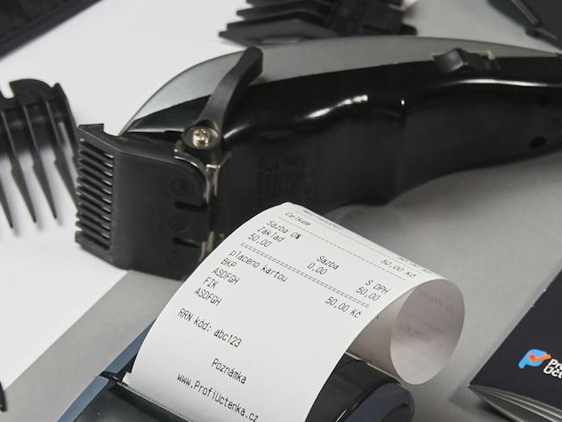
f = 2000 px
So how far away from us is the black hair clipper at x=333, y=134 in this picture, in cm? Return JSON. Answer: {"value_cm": 62.7}
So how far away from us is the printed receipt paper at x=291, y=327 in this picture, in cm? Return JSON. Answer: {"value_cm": 53.4}
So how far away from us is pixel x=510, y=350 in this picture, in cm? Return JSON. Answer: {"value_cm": 61.6}
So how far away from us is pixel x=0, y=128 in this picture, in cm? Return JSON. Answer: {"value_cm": 66.3}
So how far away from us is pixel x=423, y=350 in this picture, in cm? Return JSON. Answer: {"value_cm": 57.3}
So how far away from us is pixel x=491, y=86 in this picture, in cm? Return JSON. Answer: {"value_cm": 65.3}
